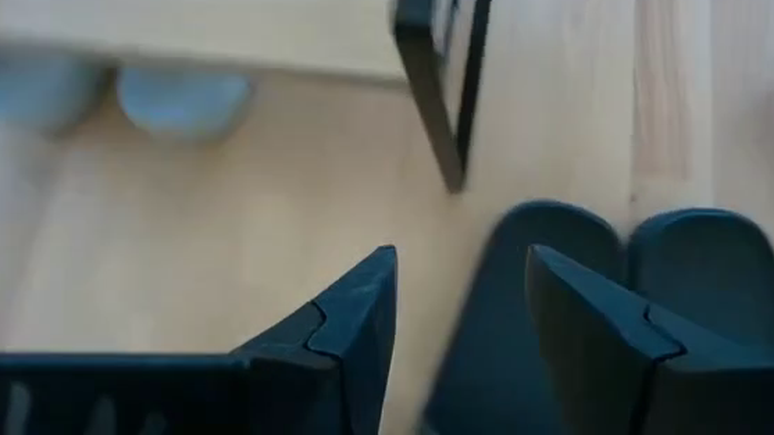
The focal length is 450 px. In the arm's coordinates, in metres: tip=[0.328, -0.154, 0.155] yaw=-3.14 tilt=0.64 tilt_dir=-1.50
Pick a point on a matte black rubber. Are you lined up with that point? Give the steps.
Matte black rubber: at (493, 398)
Going straight down, the gripper lands at: (444, 301)
Gap right in the picture ~ 0.024 m
Gap up in the picture ~ -0.049 m
Picture right, in the arm's axes = (cos(yaw), sin(yaw)) = (cos(-3.14), sin(-3.14)) = (-1.000, -0.002)
Picture up, in the arm's axes = (-sin(yaw), cos(yaw)) = (0.002, -1.000)
Move = gap right * picture right + gap up * picture up = 0.024 * (-1.000, -0.002) + (-0.049) * (0.002, -1.000) = (-0.024, 0.049) m
New position = tip + move = (0.328, -0.154) + (-0.024, 0.049) = (0.304, -0.105) m
Length of the move = sqrt((-0.024)**2 + 0.049**2) = 0.055 m
Lined up (within 0.02 m)? 0.055 >= 0.02, so no
